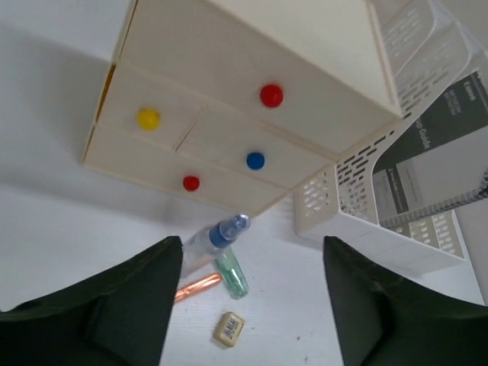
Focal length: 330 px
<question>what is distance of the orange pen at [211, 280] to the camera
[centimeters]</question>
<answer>36.9 centimeters</answer>
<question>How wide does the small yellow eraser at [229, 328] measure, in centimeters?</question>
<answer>2.5 centimeters</answer>
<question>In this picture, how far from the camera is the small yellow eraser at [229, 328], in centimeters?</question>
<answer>36.8 centimeters</answer>
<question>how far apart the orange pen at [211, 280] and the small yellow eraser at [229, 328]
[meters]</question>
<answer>0.058 meters</answer>
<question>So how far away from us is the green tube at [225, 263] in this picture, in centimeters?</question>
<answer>39.9 centimeters</answer>
